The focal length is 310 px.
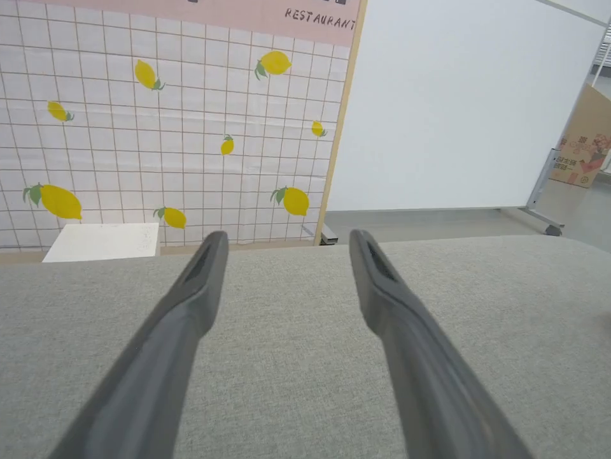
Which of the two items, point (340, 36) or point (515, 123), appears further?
point (515, 123)

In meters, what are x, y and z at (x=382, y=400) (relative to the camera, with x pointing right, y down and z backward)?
(0.053, 0.117, -0.225)

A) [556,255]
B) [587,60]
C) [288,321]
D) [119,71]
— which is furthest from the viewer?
[587,60]

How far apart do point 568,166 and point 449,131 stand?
182.5 cm

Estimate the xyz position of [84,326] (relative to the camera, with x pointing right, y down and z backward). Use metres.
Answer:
(-0.175, 0.078, -0.233)

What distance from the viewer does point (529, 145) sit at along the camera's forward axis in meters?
1.405

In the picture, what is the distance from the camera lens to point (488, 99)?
3.955 ft

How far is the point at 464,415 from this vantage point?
70mm

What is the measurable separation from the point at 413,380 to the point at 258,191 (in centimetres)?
81.1

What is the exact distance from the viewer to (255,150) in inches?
31.67

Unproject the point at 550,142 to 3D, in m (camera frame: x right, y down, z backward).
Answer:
(1.073, -0.383, -1.442)

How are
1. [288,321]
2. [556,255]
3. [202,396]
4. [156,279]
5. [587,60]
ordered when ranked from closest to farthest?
[202,396] → [288,321] → [156,279] → [556,255] → [587,60]

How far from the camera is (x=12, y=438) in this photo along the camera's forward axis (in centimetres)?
15.7

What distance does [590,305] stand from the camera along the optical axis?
377 mm

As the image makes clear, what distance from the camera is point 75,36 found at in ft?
1.819

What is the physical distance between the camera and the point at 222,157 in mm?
782

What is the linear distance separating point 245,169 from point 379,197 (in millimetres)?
625

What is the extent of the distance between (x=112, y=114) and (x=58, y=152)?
0.152m

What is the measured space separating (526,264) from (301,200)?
582mm

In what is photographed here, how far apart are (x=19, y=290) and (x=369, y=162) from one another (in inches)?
41.98

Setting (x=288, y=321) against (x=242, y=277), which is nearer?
(x=288, y=321)

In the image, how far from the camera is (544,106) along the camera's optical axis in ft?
4.340

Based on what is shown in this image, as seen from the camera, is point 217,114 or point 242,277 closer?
point 242,277
